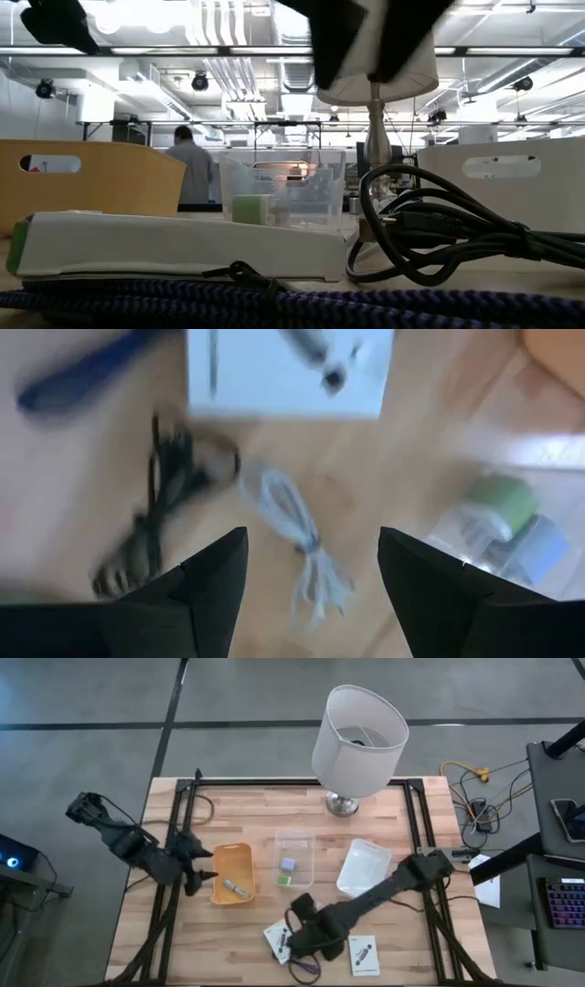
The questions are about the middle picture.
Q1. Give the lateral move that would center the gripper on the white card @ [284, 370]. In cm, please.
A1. 1.5 cm to the left

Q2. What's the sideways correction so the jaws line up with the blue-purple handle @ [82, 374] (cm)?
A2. 11.5 cm to the left

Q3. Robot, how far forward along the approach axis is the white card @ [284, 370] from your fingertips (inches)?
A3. about 3.0 in

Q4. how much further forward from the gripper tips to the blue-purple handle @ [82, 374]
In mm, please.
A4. about 62 mm

